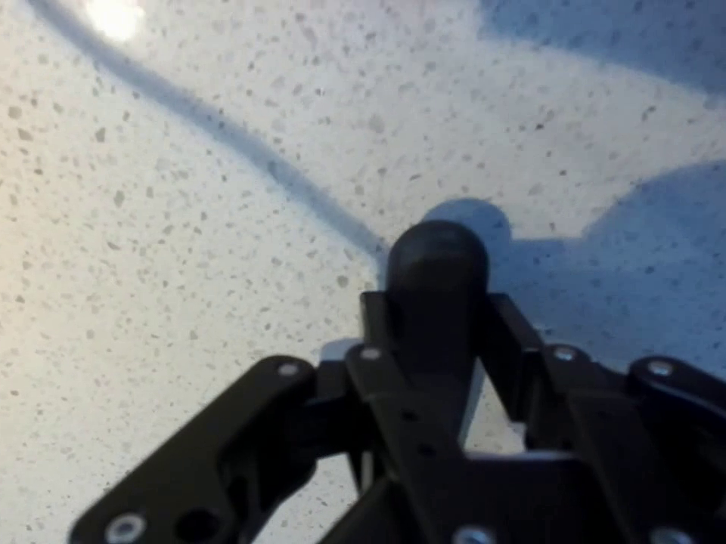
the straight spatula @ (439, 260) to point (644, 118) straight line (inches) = 3.0
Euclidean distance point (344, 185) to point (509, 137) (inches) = 2.0
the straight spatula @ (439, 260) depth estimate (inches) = 6.2
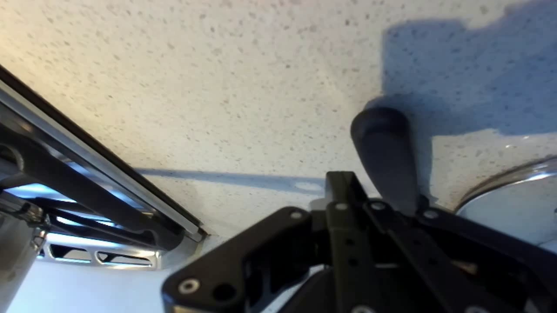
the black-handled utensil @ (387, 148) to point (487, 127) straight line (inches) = 2.0
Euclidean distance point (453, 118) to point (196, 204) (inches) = 10.8
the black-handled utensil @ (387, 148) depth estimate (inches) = 6.5
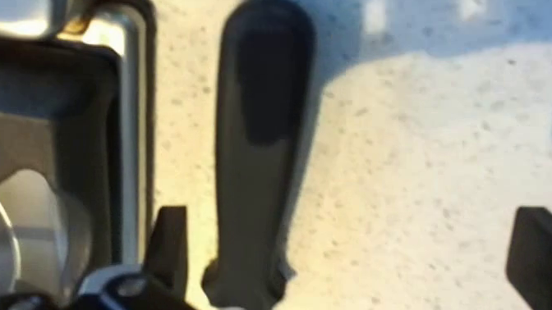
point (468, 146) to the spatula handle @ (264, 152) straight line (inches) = 2.7
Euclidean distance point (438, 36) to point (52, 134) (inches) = 4.5
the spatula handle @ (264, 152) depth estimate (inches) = 7.5
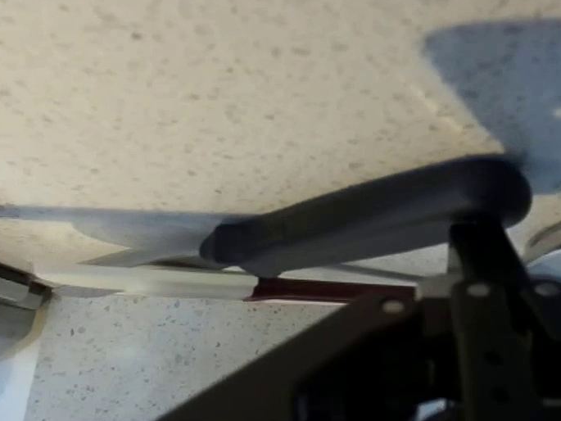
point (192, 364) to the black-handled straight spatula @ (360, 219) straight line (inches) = 10.8
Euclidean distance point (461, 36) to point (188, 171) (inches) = 4.2
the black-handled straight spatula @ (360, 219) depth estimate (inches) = 7.2
